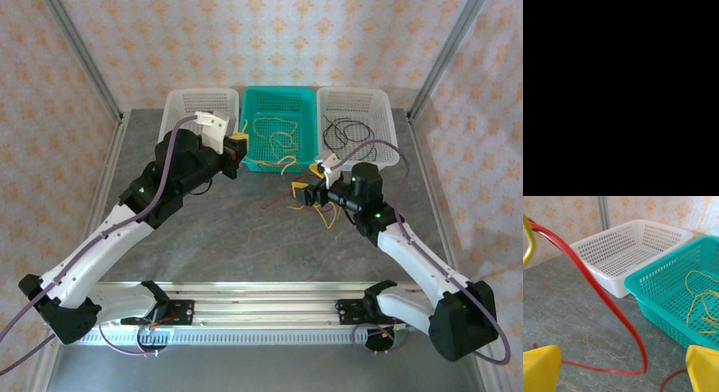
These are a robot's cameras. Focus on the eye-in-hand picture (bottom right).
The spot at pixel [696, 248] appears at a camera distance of 0.463 metres.
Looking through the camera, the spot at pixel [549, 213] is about 0.667 metres away.
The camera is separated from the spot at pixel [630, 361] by 0.323 metres.
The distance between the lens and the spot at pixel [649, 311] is 0.342 metres.
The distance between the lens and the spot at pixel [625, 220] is 0.743 metres.
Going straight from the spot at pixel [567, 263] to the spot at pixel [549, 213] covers 0.233 metres.
